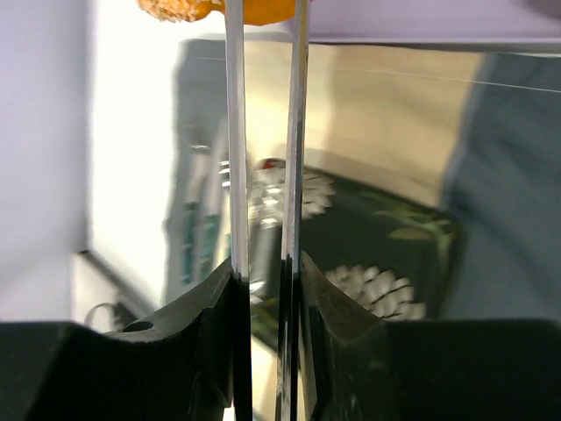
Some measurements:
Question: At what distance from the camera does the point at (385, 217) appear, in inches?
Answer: I'd estimate 10.6 in.

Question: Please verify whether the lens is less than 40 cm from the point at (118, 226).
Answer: no

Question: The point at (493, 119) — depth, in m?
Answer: The point at (493, 119) sits about 0.218 m away.

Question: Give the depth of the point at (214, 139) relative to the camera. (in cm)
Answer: I'd estimate 39.5 cm.

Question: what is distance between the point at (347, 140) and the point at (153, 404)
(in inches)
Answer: About 10.5 in, straight-line.

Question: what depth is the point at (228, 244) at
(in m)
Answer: Close to 0.405 m.

